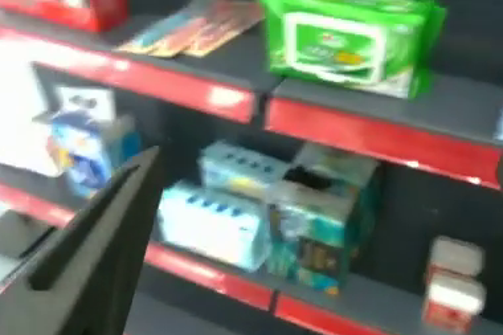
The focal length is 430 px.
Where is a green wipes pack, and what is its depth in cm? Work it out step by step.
Pixel: (348, 33)
Edge pixels: (263, 25), (427, 50)
Apparent span = √((427 − 263)² + (50 − 25)²) = 166 px
Physical span ≈ 18.9 cm
Depth = focal length × physical span / apparent span = 430 × 18.9 / 166 = 49.0 cm
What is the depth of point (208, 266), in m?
0.760
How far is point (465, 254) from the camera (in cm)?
72.9
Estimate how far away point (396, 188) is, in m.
0.856
